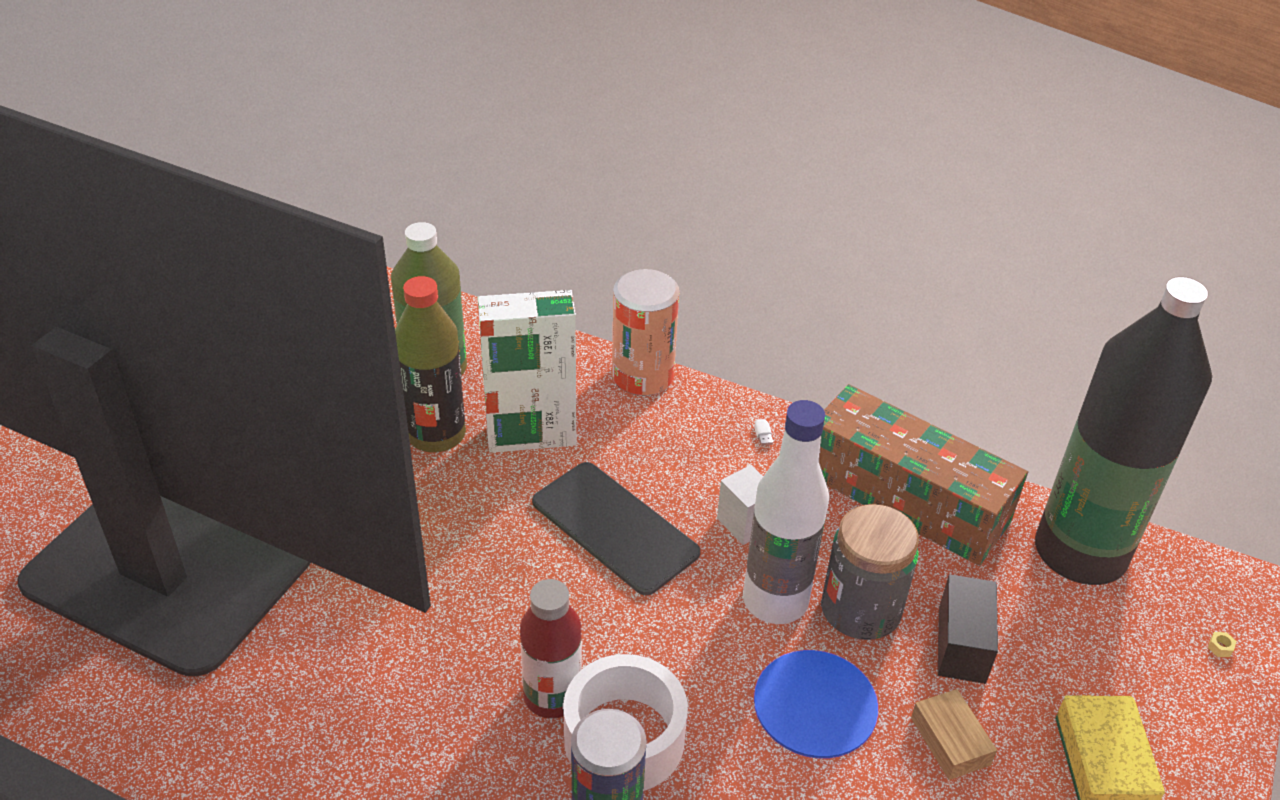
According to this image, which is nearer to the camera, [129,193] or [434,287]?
[129,193]

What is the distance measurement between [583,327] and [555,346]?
1188 millimetres

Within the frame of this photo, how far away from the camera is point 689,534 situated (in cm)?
122.6

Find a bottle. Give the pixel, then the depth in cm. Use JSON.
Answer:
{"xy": [549, 648], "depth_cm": 101.2}

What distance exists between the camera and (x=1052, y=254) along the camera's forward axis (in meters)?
2.603

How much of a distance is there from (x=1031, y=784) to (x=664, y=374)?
1.758 feet

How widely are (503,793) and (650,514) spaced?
31.2 cm

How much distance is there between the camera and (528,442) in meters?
1.293

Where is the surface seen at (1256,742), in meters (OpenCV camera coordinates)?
(0.512, 0.284, 1.080)

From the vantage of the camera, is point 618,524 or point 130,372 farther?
point 618,524

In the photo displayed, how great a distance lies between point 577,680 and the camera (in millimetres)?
1048

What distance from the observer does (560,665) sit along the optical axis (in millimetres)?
1028

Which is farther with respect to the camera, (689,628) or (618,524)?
(618,524)

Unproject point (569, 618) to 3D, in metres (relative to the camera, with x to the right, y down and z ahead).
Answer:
(-0.055, 0.170, 1.014)

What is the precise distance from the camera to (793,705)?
108.8 centimetres

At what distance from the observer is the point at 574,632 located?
1.019 m

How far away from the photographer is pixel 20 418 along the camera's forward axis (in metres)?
1.118

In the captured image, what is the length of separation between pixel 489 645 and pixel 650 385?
13.67 inches
